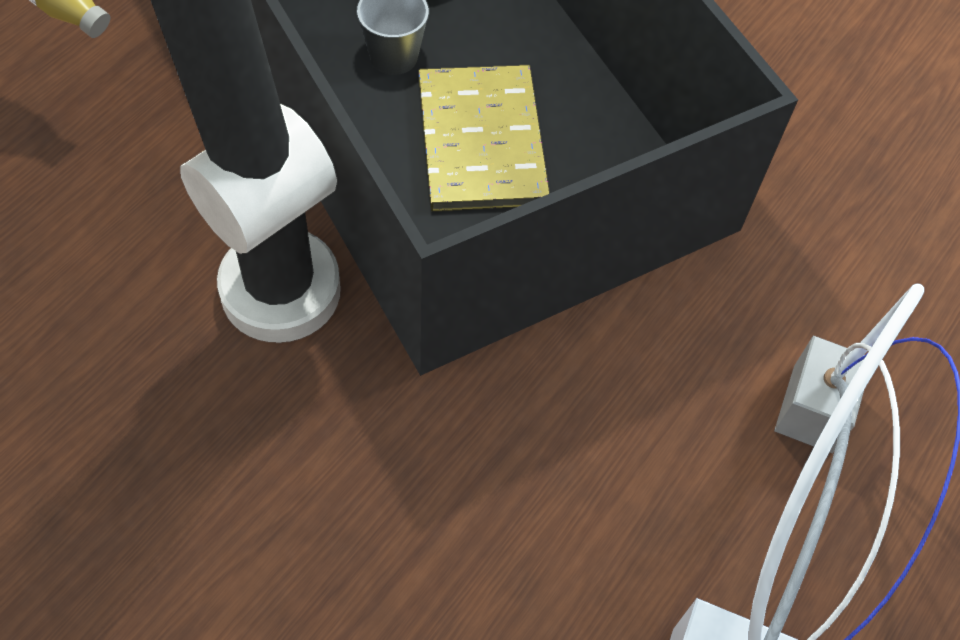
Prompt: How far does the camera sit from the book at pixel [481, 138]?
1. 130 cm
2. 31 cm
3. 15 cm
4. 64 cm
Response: 1

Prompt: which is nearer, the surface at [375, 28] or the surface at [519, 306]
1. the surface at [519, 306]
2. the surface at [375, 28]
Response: 1

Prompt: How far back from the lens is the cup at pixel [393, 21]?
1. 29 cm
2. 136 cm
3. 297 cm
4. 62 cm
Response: 2

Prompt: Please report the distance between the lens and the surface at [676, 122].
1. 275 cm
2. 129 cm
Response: 2

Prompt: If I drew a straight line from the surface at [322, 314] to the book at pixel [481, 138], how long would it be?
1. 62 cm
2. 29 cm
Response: 2

